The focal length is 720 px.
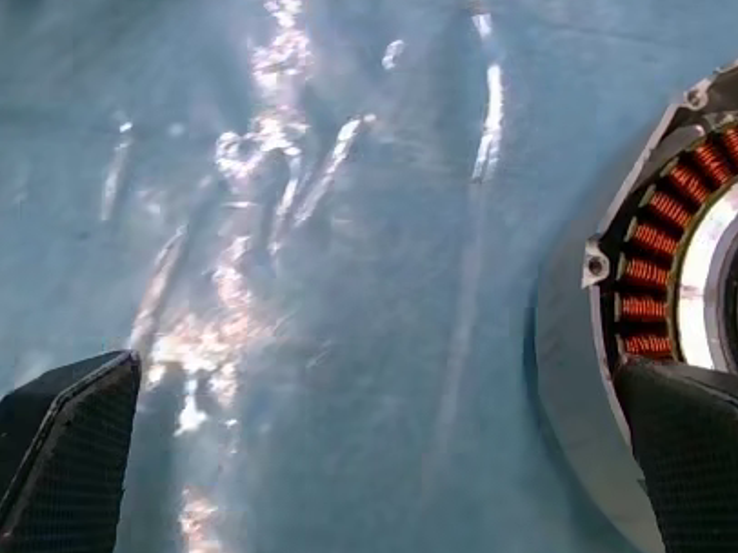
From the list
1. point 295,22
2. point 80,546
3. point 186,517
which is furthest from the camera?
point 295,22

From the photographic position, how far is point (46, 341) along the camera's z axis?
126 millimetres

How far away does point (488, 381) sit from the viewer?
138mm

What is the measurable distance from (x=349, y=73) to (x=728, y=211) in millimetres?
75

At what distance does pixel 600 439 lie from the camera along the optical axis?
11.6 centimetres

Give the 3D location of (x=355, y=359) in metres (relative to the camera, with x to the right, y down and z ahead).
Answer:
(-0.003, 0.016, 0.135)

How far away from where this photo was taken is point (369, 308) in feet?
0.452

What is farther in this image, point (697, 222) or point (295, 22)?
point (295, 22)

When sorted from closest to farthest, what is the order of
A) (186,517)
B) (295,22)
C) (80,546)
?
(80,546), (186,517), (295,22)

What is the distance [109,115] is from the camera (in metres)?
0.138

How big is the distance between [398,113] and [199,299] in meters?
0.056

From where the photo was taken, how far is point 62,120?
137 millimetres

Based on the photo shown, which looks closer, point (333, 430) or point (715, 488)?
point (715, 488)

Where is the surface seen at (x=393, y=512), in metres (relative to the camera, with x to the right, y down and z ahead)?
(0.004, 0.043, 0.129)

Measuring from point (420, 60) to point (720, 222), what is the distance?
6.6 centimetres

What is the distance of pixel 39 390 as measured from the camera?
78mm

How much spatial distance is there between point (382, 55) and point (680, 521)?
105 millimetres

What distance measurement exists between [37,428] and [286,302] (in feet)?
0.229

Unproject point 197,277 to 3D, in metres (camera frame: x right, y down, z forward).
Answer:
(-0.033, 0.000, 0.134)

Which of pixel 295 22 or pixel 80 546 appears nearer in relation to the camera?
pixel 80 546

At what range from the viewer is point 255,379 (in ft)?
0.430

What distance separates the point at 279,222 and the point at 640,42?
0.293 ft

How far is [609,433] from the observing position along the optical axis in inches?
4.44
